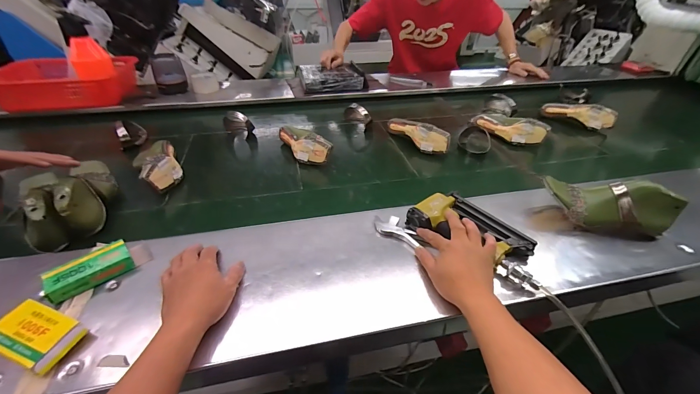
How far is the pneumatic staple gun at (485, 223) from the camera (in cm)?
53.5
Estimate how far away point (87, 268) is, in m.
0.45
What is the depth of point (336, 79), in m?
1.18
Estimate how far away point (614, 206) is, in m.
0.53
